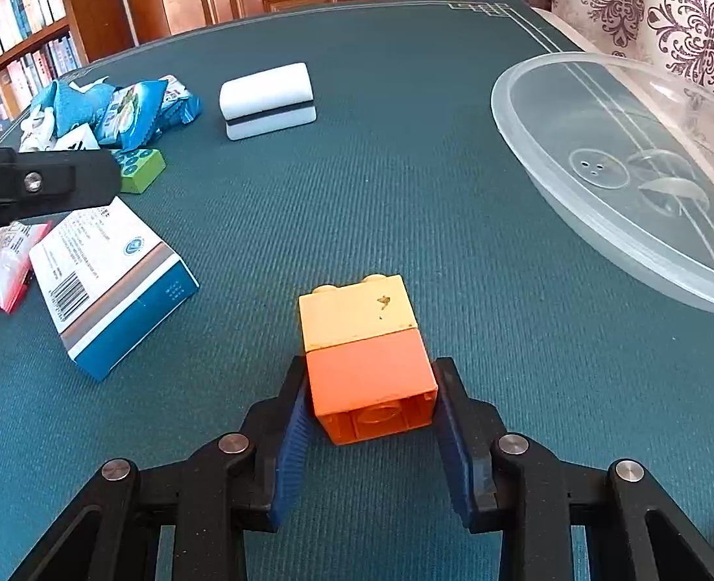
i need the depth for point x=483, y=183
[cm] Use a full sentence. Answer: Looking through the camera, point x=483, y=183 is about 19 centimetres away.
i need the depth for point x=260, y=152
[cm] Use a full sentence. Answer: Looking through the camera, point x=260, y=152 is about 23 centimetres away.
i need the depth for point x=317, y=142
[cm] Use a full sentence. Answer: Looking through the camera, point x=317, y=142 is about 23 centimetres away.
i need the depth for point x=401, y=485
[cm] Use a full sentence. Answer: Looking through the camera, point x=401, y=485 is about 11 centimetres away.
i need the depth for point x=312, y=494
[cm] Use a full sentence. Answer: Looking through the camera, point x=312, y=494 is about 11 centimetres away.
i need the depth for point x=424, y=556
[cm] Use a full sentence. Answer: Looking through the camera, point x=424, y=556 is about 10 centimetres away.
